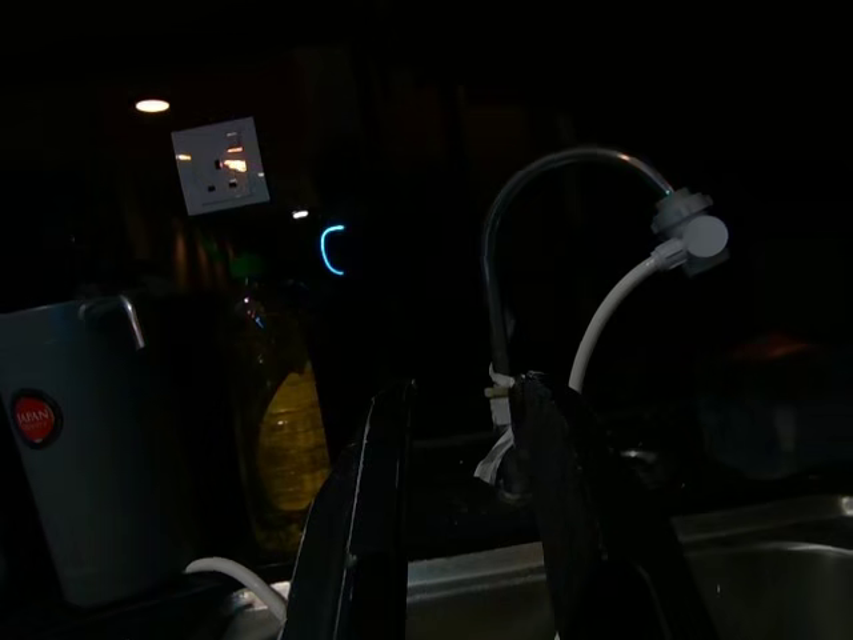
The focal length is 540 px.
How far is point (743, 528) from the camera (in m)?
0.42
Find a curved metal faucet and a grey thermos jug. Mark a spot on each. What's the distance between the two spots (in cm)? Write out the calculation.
Curved metal faucet: pixel (579, 154), depth ≈ 40.3 cm
Grey thermos jug: pixel (81, 386), depth ≈ 39.7 cm
Difference in the image plane ≈ 41.1 cm
Depth difference = 40.3 - 39.7 = 0.6 cm
Distance = √(difference in the image plane² + depth difference²) = √(41.1² + 0.6²) = 41.1 cm
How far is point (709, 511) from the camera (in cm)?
43.6
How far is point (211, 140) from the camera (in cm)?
49.2
